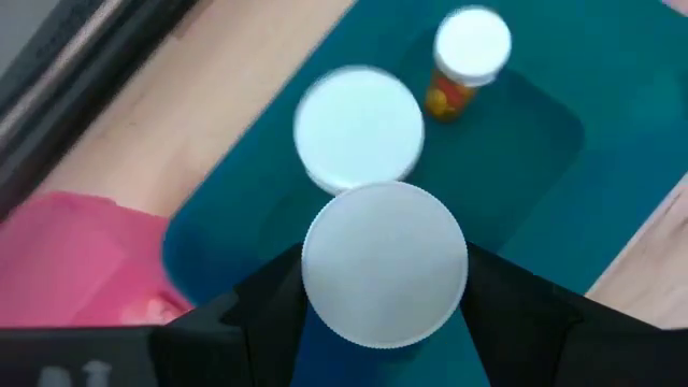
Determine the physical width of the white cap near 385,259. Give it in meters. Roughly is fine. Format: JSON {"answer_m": 0.04}
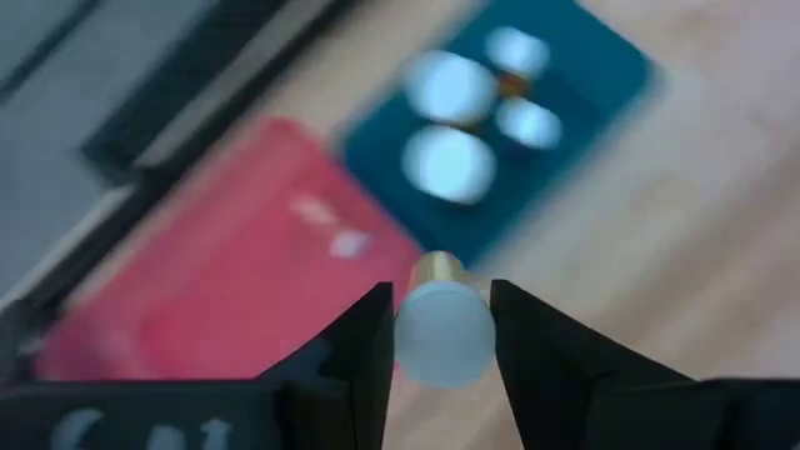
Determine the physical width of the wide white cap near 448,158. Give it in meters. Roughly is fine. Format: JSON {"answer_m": 0.04}
